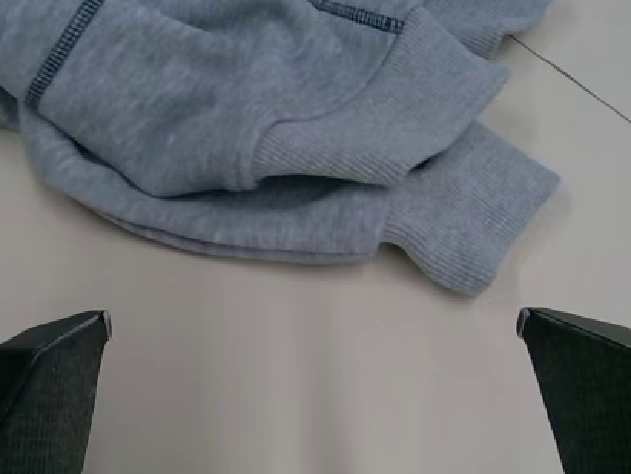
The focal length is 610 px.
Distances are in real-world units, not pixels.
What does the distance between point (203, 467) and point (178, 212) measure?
0.292 ft

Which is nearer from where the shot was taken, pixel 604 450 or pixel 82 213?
pixel 604 450

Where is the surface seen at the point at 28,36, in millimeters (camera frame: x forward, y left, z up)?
(192, 94, 66)

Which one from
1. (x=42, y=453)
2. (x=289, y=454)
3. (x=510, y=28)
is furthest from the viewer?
(x=510, y=28)

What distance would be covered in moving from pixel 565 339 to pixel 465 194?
0.459ft

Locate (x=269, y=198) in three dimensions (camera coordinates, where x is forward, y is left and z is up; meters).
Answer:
(0.220, 0.017, 0.014)

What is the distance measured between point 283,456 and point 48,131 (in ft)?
0.46

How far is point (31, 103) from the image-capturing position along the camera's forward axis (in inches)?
7.97

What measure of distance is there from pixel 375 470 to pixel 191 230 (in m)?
0.10

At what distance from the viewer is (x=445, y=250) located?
0.721 feet

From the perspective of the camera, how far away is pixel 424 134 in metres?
0.22

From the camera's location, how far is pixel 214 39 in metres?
0.22

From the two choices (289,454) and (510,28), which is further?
(510,28)

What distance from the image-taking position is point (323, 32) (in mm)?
236

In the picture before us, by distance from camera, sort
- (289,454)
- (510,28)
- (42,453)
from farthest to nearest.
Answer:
(510,28) > (289,454) > (42,453)

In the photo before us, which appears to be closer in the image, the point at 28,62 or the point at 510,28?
the point at 28,62

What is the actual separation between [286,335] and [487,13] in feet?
0.59

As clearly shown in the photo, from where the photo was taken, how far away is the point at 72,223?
21.0cm

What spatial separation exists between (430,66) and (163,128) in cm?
10.3

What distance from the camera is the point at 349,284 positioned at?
0.22 meters

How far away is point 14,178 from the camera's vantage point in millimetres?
213

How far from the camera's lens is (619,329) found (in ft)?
0.29

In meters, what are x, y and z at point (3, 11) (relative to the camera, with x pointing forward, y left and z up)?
(0.190, 0.101, 0.074)
